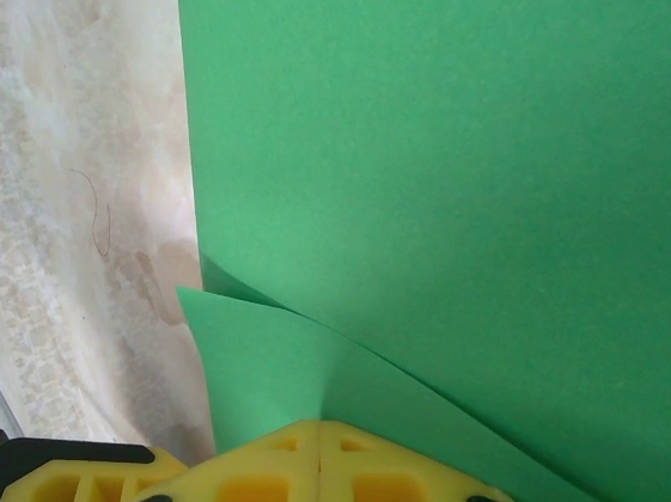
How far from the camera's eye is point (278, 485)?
0.226 ft

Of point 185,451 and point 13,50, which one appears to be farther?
point 13,50

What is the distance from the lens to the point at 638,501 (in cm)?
5.3

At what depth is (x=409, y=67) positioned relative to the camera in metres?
0.061

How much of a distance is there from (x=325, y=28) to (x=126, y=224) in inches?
3.78

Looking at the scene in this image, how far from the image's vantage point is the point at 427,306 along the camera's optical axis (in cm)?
6.7

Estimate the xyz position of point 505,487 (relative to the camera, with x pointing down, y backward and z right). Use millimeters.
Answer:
(33, -64, 23)

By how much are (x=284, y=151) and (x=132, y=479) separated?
0.093m

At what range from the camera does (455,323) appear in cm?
6.5

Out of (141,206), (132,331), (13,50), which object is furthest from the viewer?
(13,50)

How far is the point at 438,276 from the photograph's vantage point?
2.57 inches

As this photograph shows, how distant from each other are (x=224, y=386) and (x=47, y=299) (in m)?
0.172

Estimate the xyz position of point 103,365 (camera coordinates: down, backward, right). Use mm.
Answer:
(48, -190, -97)

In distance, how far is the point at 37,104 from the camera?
17.5 cm

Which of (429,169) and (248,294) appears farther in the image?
(248,294)

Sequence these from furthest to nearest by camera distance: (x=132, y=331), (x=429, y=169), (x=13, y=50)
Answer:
(x=13, y=50) > (x=132, y=331) > (x=429, y=169)

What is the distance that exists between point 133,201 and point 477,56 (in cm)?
10.7

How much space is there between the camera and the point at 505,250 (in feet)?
0.189

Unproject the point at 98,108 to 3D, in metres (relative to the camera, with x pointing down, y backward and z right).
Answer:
(-0.041, -0.135, -0.069)

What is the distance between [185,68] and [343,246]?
5.4cm

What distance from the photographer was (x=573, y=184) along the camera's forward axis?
1.99 inches

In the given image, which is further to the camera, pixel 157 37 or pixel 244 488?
pixel 157 37
